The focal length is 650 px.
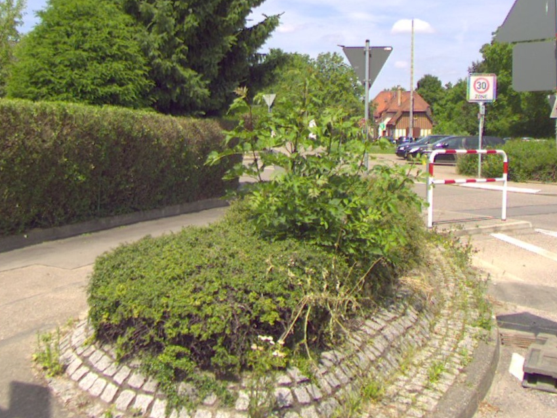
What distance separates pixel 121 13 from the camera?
10.1 metres

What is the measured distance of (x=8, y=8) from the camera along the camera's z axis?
1726 centimetres

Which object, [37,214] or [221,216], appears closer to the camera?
[221,216]

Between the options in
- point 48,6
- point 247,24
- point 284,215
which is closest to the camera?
point 284,215

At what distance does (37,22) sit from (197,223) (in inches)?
260

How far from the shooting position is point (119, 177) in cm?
906

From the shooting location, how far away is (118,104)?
9.75m

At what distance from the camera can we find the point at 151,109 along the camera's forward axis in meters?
10.7

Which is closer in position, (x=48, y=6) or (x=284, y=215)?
(x=284, y=215)

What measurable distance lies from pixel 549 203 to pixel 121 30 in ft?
38.6

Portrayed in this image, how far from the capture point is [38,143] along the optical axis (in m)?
7.43

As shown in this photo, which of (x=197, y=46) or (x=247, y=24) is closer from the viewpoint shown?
(x=197, y=46)

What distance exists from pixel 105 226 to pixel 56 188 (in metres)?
1.04

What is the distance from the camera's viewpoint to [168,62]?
10697 millimetres

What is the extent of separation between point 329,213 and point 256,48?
333 inches

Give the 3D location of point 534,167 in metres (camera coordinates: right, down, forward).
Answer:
(8.03, -1.36, 22.21)

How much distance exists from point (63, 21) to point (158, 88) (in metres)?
2.01

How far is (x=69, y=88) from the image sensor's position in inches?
366

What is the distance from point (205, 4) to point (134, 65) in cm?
173

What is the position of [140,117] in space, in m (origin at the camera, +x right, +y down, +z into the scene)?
(-2.03, -1.28, 9.33)

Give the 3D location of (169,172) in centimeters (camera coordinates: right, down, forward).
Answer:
(-176, -55, 1032)

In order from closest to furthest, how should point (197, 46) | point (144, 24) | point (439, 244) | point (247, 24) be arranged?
1. point (439, 244)
2. point (144, 24)
3. point (197, 46)
4. point (247, 24)

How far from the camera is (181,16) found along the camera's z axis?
439 inches
